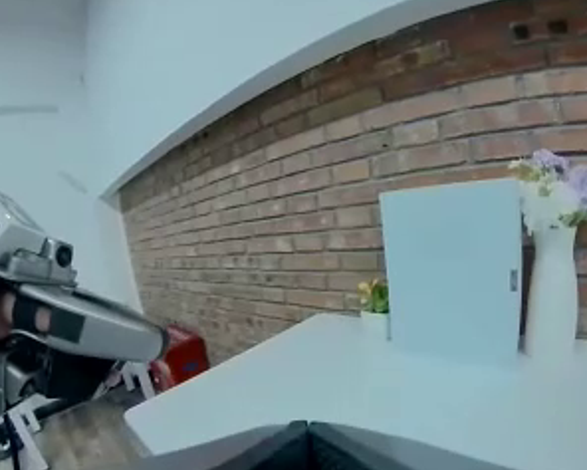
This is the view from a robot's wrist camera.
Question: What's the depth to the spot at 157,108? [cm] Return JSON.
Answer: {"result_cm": 118.7}

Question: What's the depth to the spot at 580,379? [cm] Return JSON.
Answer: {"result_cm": 33.4}

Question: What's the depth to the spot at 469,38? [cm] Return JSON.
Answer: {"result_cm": 54.6}

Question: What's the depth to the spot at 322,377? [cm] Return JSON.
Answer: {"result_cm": 52.3}

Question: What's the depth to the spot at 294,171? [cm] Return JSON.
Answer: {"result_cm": 92.7}

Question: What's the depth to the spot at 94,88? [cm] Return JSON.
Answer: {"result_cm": 185.1}

